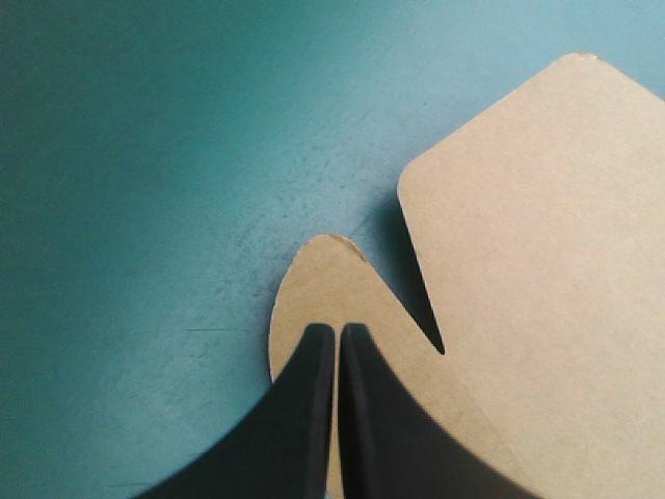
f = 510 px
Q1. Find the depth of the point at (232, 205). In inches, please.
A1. 12.5 inches.

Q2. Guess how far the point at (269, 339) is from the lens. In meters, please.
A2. 0.305 meters.

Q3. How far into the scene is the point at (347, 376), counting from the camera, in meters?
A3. 0.095 meters.

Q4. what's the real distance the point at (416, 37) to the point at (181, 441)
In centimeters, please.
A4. 29.4 centimeters.

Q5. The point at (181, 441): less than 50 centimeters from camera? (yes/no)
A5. Yes.

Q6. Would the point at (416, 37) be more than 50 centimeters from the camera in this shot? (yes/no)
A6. No.

